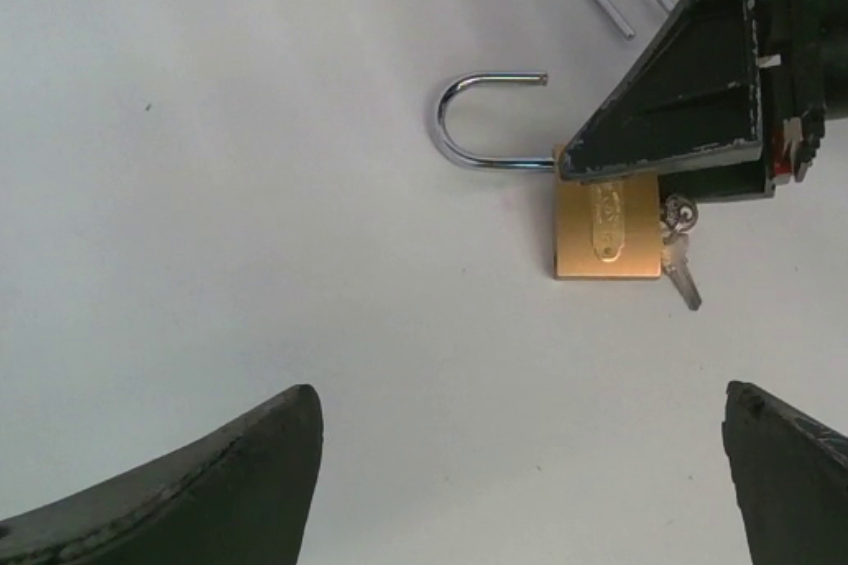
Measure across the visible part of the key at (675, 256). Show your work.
Real span ≈ 3.7 cm
Opposite edges: (670, 231), (685, 302)
Span in the image = √((685 − 670)² + (302 − 231)²) = 73 px
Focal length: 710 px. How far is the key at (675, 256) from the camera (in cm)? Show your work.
Depth = focal length × real span / span in the image = 710 × 3.7 / 73 = 36.0 cm
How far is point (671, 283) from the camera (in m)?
0.361
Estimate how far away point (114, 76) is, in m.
0.305
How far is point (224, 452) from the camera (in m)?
0.105
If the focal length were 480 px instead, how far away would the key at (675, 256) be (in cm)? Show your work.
Depth = focal length × real span / span in the image = 480 × 3.7 / 73 = 24.3 cm
